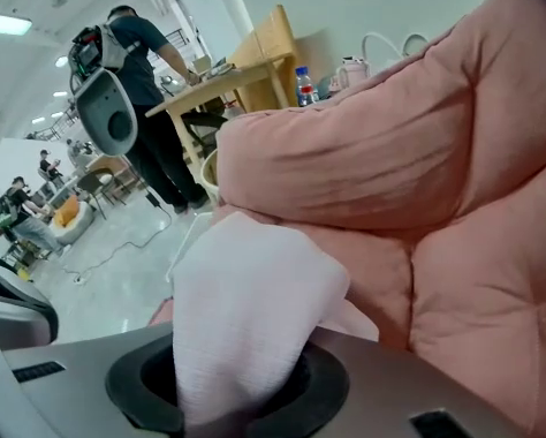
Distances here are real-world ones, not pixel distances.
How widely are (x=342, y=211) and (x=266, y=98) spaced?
150.1cm

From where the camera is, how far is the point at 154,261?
0.96m

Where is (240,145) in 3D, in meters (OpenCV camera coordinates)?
(-0.049, -0.117, 0.264)

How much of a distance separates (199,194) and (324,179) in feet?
3.92

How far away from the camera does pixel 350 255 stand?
9.31 inches

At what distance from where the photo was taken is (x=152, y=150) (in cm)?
87.7

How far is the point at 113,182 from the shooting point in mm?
1810

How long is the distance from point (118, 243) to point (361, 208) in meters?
1.84

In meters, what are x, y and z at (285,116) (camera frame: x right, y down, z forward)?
(0.023, -0.151, 0.244)

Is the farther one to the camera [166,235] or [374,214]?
[166,235]

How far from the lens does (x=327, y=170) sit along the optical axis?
0.21m

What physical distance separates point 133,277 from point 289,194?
4.008 feet

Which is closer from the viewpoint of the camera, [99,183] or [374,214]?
[374,214]

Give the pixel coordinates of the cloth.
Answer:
[245,302]

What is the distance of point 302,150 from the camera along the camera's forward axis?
219 millimetres

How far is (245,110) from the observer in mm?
1822

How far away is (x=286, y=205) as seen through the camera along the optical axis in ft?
0.87

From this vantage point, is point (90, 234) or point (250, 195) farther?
point (90, 234)
